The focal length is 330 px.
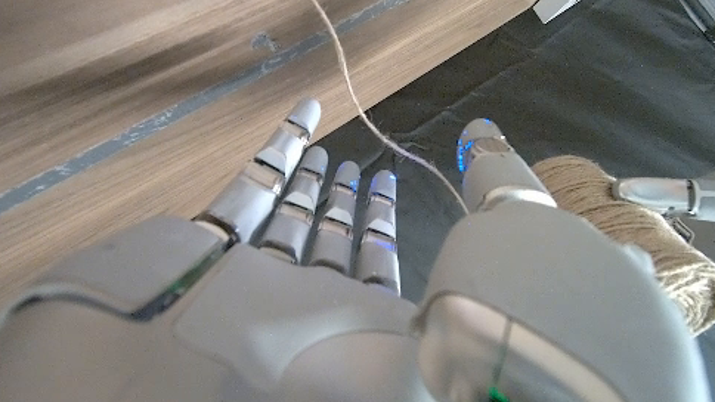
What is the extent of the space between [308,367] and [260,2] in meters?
0.190

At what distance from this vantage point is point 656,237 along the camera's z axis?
0.549 feet

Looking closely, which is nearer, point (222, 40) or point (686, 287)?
point (686, 287)

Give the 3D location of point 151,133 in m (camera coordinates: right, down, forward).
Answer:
(-0.145, -0.044, 0.226)

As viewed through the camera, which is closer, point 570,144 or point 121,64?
point 121,64

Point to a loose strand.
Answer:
(341, 59)

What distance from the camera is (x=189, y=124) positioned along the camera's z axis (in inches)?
9.76

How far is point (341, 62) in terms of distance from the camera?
326 millimetres

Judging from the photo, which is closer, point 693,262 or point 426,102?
point 693,262

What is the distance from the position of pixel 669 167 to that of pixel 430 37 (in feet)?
1.954

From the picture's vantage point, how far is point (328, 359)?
0.204ft

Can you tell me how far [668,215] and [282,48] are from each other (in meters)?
0.259

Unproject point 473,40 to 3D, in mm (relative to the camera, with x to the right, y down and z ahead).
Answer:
(226, -291, 641)

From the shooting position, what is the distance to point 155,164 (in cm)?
26.6

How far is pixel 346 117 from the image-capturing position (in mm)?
515

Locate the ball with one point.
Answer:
[640, 240]

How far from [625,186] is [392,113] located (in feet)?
1.357

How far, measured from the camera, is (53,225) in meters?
0.246

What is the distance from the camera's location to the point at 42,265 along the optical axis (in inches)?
11.33
